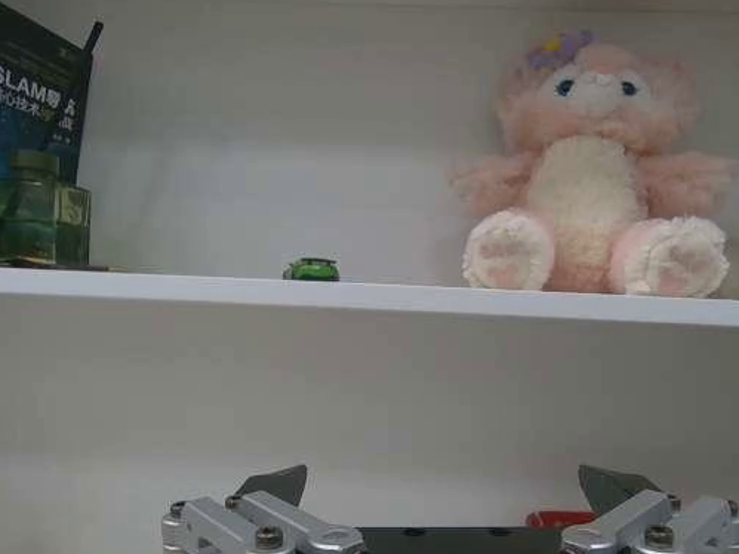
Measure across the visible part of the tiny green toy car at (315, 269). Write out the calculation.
Physical span ≈ 4.5 cm
Edge pixels: (285, 269), (338, 269)
Span in pixels = 338 − 285 = 53 px
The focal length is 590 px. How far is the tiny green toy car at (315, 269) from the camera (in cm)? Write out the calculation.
Depth = focal length × physical span / span in pixels = 590 × 4.5 / 53 = 50.1 cm
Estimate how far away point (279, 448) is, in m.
0.66
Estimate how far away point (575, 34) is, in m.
0.56
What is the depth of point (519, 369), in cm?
64.9
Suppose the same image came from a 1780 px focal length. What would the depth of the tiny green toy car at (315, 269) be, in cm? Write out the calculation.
Depth = focal length × physical span / span in pixels = 1780 × 4.5 / 53 = 151.1 cm
